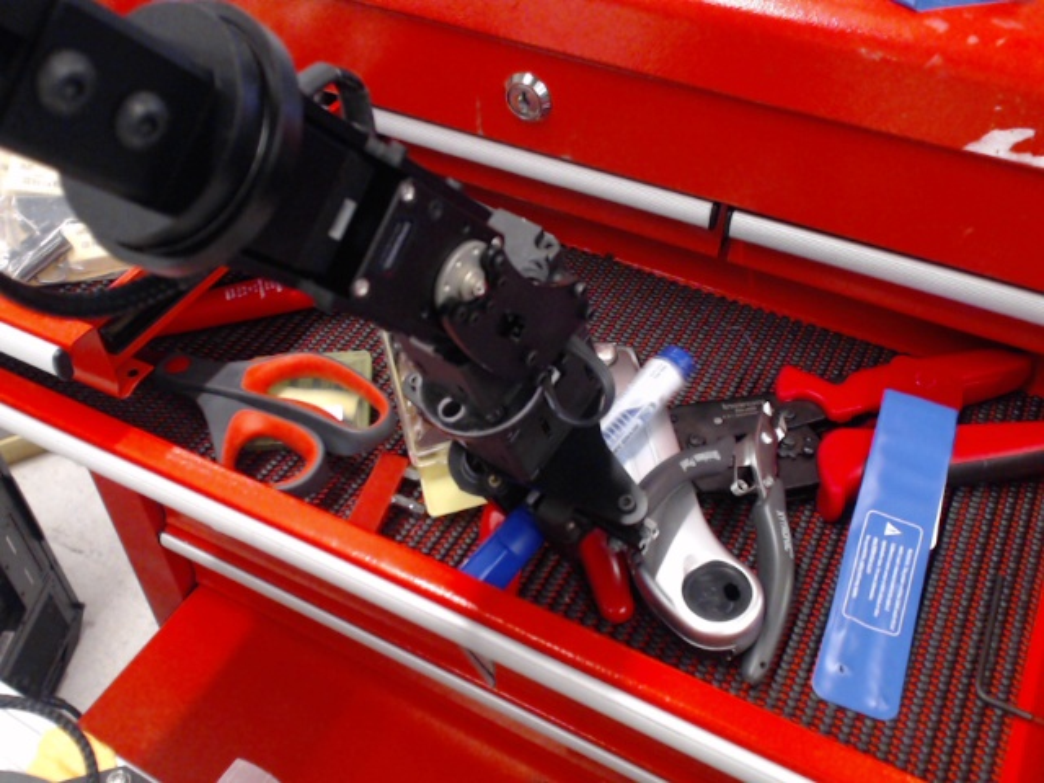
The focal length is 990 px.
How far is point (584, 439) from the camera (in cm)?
33.0
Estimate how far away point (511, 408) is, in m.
0.29
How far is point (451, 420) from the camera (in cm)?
29.2
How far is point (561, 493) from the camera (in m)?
0.32
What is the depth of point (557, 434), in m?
0.33
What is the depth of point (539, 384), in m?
0.28
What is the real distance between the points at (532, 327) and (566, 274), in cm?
2.7
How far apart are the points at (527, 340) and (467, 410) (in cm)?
3.9
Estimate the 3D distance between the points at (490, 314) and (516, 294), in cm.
1.0
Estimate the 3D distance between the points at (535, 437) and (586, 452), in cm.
2.1
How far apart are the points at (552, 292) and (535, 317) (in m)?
0.008
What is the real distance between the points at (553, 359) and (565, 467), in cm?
5.7
